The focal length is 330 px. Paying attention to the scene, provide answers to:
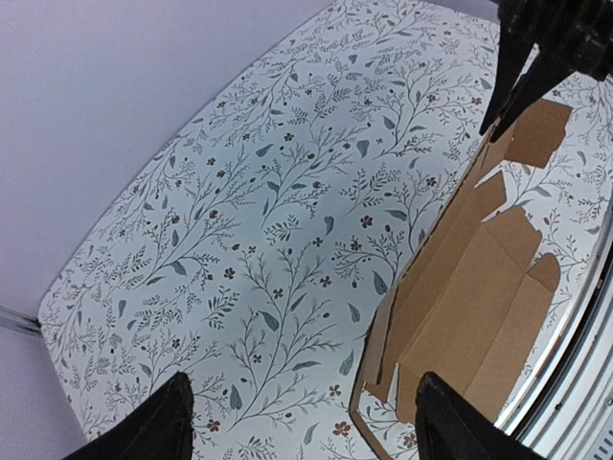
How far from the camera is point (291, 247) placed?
1.412ft

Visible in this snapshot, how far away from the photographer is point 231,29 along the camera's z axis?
564 millimetres

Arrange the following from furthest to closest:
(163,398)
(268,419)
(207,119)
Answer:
(207,119), (268,419), (163,398)

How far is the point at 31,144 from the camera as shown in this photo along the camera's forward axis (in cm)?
40.2

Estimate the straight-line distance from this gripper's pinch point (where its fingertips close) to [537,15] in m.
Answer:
0.19

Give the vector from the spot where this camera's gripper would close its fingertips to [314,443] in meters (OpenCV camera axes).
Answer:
(0.012, 0.195, 0.223)

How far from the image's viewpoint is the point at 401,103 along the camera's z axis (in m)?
0.49

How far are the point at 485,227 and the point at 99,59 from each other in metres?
0.61

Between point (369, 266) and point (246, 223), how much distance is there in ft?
0.61

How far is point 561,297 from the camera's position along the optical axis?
0.30m

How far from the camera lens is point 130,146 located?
556mm

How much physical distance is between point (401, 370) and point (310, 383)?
5.18 inches

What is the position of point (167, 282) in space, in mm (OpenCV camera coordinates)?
(-208, 87, 464)

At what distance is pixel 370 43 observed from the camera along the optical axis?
0.57 metres

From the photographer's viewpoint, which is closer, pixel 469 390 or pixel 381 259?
pixel 469 390

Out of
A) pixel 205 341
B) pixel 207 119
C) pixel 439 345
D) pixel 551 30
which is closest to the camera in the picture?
pixel 551 30

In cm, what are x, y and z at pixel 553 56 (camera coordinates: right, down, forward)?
(12.1, -8.2, 11.1)

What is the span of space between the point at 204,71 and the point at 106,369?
57.4cm

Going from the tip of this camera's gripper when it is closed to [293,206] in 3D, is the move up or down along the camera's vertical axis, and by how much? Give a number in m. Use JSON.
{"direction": "up", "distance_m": 0.079}

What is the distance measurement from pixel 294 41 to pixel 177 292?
565 millimetres

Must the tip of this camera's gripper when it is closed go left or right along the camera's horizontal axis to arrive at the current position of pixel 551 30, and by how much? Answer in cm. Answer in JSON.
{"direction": "right", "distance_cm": 11.8}

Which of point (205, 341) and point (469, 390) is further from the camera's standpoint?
point (205, 341)

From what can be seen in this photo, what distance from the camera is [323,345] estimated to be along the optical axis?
1.196 feet

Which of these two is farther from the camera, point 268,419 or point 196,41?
point 196,41

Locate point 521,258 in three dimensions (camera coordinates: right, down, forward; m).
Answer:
(0.254, 0.039, 0.322)

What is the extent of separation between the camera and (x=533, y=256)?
320mm

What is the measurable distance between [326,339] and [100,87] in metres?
0.53
